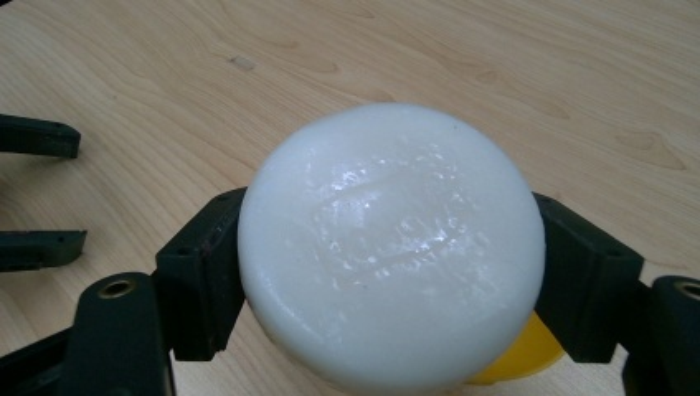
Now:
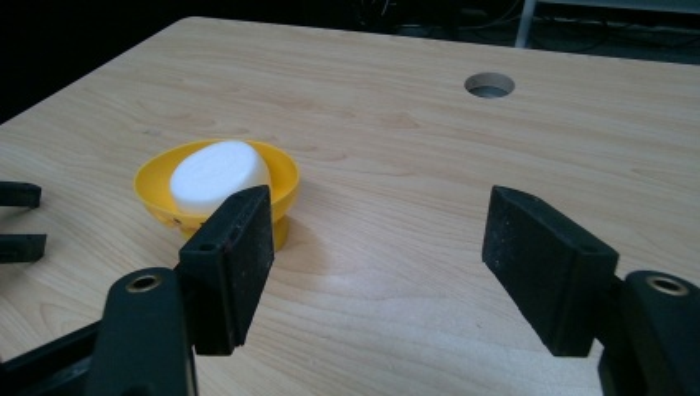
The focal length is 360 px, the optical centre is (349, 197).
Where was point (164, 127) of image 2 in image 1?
[259, 58]
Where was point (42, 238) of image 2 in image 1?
[79, 237]
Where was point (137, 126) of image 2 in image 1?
[219, 45]
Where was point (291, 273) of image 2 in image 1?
out of view
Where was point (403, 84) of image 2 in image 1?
[649, 74]
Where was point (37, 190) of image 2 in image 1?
[74, 137]
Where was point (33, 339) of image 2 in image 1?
out of view
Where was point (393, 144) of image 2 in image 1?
[641, 193]
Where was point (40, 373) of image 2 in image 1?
on the gripper
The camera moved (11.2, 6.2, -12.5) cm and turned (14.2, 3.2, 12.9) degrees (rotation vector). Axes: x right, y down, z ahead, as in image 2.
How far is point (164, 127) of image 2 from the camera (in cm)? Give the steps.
Same point in image 1: (259, 58)
Lens distortion: small
With the camera's turn undone = (259, 58) rotated by (-14.2, -3.2, -12.9) degrees = (225, 176)
Shift in x = 225 − 164 = 61 px
Pixels from centre = 225 − 349 = -124 px
Depth = (focal length × move right − pixels from centre × move ahead) ÷ shift = (360 × 11.2 − (-124) × (-12.5)) ÷ 61 = (4032 − 1550) ÷ 61 = 2482 ÷ 61 = 40.7 cm
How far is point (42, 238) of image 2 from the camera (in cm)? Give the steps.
Same point in image 1: (79, 237)
Lens distortion: small
With the camera's turn undone = (79, 237) rotated by (-14.2, -3.2, -12.9) degrees = (50, 408)
Shift in y = 408 − 238 = 170 px
Pixels from centre = 408 − 197 = 211 px
Depth = (focal length × move down − pixels from centre × move ahead) ÷ shift = (360 × 6.2 − 211 × (-12.5)) ÷ 170 = (2232 − (-2637.5)) ÷ 170 = 4869.5 ÷ 170 = 28.6 cm
